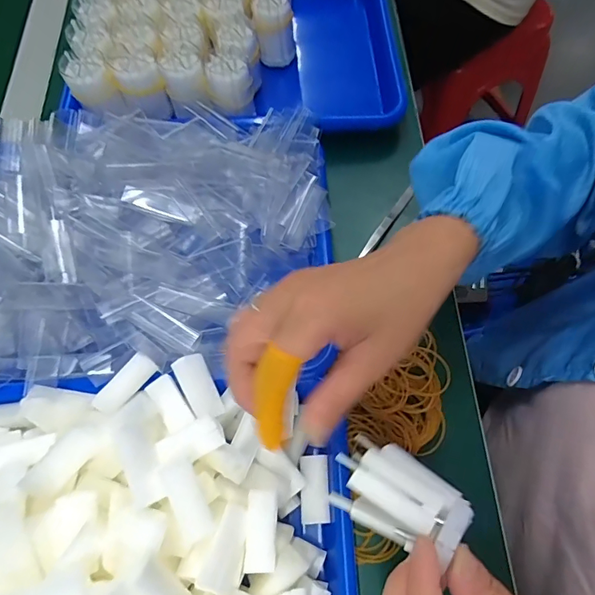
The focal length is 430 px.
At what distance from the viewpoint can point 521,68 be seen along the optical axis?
106.3 cm

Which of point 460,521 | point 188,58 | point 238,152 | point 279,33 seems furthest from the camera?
point 279,33

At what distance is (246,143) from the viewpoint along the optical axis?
15.39 inches

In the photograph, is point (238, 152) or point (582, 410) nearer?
point (582, 410)

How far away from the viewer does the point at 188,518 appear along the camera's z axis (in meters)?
0.24

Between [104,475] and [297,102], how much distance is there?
45.2 centimetres

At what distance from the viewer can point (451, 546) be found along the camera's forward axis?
0.610 ft

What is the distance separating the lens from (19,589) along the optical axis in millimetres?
226

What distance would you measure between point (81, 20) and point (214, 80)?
0.15 meters

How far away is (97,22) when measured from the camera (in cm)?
45.6

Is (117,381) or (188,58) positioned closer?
(117,381)

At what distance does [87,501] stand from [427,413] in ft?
0.76

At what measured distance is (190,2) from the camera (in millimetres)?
468

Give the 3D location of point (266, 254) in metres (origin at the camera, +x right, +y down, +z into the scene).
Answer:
(-0.023, -0.032, 0.368)

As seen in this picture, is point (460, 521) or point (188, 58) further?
point (188, 58)

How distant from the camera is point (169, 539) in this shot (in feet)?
0.82

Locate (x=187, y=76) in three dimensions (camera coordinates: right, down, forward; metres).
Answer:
(-0.097, -0.199, 0.425)

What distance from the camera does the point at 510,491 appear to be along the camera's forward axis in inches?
13.40

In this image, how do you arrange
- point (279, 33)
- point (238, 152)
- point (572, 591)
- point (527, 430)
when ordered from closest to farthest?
1. point (572, 591)
2. point (527, 430)
3. point (238, 152)
4. point (279, 33)

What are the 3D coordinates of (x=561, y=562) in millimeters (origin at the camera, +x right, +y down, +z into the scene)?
(171, 172, 250)

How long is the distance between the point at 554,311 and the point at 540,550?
201mm

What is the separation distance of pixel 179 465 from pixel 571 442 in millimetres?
241

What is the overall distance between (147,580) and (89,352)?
0.18 meters
